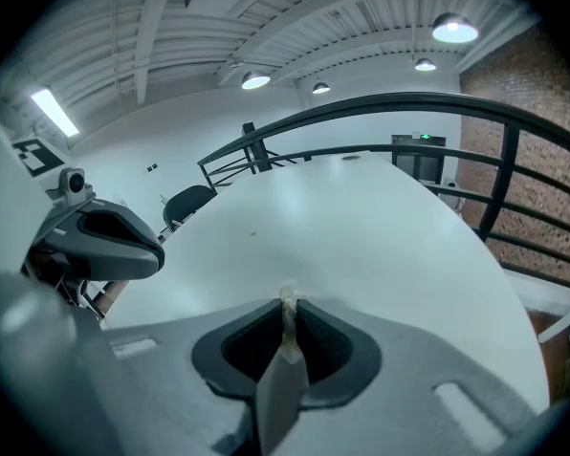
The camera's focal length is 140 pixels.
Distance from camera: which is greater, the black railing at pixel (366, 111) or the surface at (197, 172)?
The surface at (197, 172).
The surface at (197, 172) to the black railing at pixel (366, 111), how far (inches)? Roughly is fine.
129 in.
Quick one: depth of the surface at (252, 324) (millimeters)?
73 mm.
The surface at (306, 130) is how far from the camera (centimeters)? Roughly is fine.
493 cm.
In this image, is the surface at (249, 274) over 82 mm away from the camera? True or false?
True.
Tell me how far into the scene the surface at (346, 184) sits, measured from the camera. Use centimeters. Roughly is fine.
28 cm.
